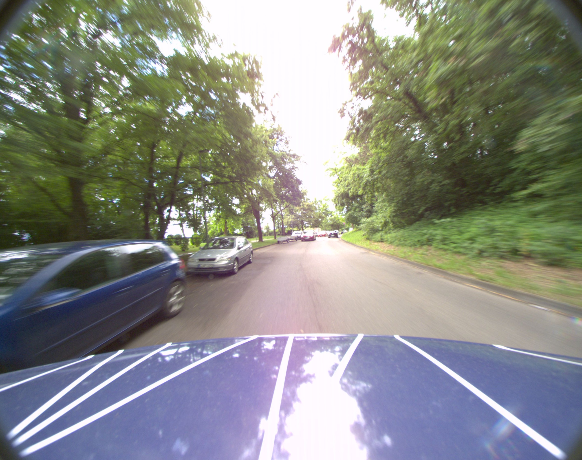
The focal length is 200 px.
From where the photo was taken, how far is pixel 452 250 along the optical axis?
7454mm

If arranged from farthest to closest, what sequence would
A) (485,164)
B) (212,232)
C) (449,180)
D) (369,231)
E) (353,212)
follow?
(212,232) → (353,212) → (369,231) → (449,180) → (485,164)

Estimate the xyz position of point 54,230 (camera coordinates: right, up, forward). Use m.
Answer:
(-15.18, 0.13, 13.06)

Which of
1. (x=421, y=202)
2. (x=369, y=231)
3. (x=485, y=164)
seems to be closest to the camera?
(x=485, y=164)

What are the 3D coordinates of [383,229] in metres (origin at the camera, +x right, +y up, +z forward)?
(6.56, 0.20, 14.61)

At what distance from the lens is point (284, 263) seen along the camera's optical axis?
10.6 m

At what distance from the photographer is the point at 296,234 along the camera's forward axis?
36.9 m

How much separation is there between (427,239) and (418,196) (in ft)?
10.6

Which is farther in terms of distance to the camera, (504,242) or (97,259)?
(504,242)

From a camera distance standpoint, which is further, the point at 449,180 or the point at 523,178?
the point at 449,180

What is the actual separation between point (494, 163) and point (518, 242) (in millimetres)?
5910

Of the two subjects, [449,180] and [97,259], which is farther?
[449,180]

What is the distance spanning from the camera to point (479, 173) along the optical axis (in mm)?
9854

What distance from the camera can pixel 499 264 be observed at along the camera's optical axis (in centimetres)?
584

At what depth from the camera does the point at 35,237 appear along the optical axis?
11777 millimetres

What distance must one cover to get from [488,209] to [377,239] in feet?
22.7

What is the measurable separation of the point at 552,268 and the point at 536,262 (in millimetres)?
338

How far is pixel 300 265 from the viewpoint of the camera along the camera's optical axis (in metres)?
9.72

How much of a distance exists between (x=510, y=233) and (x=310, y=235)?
24.5 m

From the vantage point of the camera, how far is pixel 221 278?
25.0 ft

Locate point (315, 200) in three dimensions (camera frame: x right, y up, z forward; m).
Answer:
(7.60, 10.49, 66.71)

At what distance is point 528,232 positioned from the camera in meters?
5.56

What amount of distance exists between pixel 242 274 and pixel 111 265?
5474 millimetres
